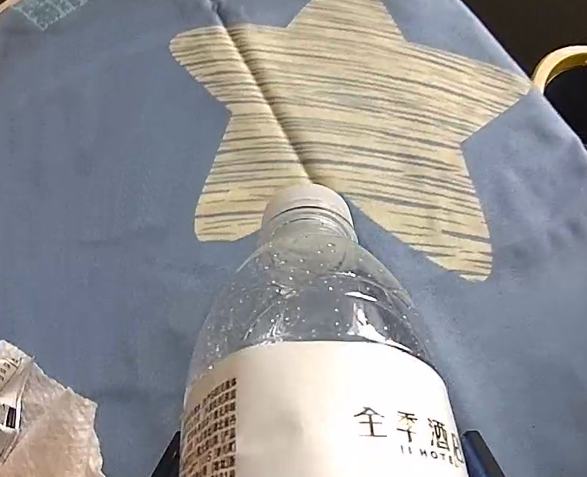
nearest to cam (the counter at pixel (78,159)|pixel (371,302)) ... Pixel (371,302).
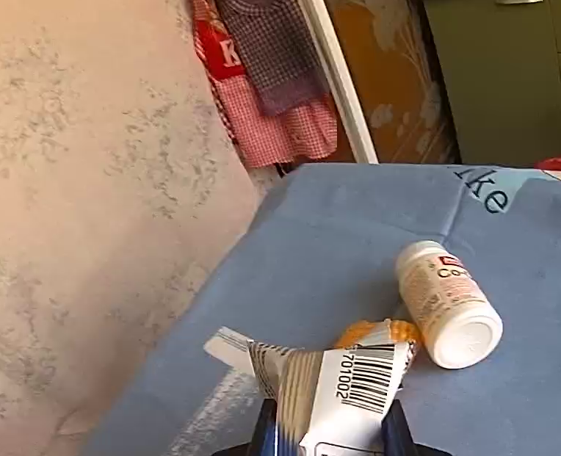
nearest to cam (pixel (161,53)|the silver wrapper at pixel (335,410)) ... The silver wrapper at pixel (335,410).
